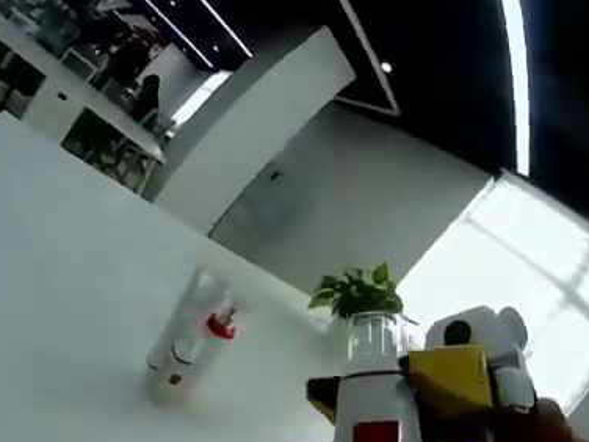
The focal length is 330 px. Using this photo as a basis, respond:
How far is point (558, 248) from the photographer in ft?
6.80

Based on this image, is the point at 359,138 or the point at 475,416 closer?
the point at 475,416

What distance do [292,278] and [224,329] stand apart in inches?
110.01

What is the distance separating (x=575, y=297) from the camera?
182.6 centimetres

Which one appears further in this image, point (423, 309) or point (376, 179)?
point (376, 179)

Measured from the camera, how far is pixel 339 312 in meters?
1.18

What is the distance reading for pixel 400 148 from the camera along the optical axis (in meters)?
3.31

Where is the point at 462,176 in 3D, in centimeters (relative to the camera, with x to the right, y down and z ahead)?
(154.1, -48.0, 281.9)

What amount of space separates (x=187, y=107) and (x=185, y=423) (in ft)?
21.32

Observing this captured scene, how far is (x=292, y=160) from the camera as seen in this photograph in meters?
3.93

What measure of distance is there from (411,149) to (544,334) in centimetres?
220.0

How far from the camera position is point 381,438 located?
78mm

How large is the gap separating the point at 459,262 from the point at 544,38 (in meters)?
1.91

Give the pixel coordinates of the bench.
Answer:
(47,370)

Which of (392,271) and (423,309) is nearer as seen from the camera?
(423,309)

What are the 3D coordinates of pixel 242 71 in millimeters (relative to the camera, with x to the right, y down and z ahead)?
(-571, -1461, 2974)

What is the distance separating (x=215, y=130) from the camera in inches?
107.60

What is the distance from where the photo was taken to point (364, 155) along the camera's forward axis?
346.4 cm
